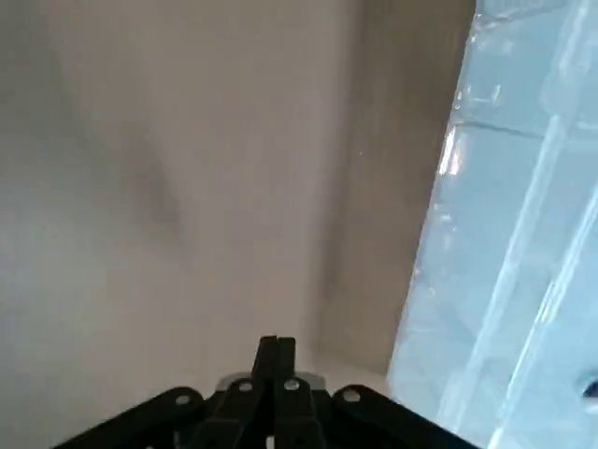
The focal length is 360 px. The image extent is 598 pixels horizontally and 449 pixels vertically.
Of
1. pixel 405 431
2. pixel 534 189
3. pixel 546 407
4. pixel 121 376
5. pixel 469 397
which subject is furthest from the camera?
pixel 121 376

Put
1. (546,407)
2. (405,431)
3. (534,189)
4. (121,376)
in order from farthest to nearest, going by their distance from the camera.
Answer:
(121,376) > (546,407) > (534,189) > (405,431)

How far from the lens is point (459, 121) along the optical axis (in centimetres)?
22.0

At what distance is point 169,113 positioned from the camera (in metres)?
0.211

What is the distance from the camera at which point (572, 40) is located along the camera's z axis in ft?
0.464

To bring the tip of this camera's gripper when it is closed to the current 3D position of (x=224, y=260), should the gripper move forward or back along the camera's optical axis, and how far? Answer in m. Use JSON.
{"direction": "forward", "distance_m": 0.094}

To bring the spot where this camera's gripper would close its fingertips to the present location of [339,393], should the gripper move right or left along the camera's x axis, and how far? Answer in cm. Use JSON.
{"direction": "right", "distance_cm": 2.0}

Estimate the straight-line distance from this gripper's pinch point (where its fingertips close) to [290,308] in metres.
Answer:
0.115

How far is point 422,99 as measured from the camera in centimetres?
22.5

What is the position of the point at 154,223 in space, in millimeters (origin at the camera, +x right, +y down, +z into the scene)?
(-94, -2, 234)

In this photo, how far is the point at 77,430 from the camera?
0.290m

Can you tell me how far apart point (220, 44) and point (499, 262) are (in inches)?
7.34

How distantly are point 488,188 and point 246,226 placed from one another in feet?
0.480

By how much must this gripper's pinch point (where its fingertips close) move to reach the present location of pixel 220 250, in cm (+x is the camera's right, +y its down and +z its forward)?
(-4.6, -3.8, 9.1)

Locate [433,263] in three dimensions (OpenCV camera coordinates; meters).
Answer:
(0.088, 0.025, 0.239)

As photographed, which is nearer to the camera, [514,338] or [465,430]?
[514,338]

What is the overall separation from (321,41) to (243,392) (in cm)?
18.6

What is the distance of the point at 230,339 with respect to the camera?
274 mm

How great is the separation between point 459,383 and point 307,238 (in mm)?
126

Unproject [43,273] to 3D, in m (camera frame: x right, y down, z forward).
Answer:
(-0.170, 0.031, 0.237)

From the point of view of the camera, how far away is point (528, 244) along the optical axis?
0.163 meters

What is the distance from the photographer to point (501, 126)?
7.08 inches

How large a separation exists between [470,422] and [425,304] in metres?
0.074

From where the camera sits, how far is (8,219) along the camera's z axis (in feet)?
0.727

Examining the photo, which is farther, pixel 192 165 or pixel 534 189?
pixel 192 165

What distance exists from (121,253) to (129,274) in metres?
0.016

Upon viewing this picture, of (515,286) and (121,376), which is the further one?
(121,376)
